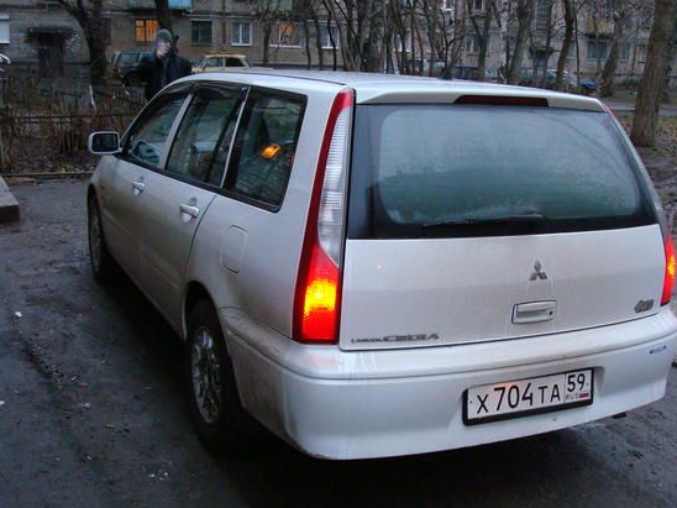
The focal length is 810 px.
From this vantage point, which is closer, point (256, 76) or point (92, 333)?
point (256, 76)

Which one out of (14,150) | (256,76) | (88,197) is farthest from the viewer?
(14,150)

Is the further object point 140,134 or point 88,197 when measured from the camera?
point 88,197

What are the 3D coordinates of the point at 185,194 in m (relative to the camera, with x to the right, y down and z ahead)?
(-0.75, -0.29, 4.00)

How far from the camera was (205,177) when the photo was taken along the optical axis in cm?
391

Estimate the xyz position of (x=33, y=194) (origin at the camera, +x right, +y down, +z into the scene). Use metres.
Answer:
(-3.88, -0.76, 10.40)

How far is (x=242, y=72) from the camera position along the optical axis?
4.17 metres

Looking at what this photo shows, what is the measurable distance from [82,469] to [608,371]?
7.32 feet

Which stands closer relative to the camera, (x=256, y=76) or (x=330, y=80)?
(x=330, y=80)

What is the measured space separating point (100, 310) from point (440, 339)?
341 cm

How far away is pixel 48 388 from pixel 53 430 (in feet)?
1.79

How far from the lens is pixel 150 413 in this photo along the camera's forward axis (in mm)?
4063

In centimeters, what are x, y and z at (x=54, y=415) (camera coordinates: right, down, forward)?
(-138, 79, 398)

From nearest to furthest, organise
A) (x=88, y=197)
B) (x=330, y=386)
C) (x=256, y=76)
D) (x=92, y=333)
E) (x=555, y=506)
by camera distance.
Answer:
(x=330, y=386), (x=555, y=506), (x=256, y=76), (x=92, y=333), (x=88, y=197)

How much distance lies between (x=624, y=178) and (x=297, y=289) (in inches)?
61.5

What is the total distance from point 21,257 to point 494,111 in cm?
524

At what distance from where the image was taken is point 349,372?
2.75 meters

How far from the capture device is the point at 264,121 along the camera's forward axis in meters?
3.55

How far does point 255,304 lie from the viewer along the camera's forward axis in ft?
10.1

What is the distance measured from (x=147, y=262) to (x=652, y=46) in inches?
583

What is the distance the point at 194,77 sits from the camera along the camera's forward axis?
4.65 metres

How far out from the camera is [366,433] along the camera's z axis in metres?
2.80

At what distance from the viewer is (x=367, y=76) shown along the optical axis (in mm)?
3729
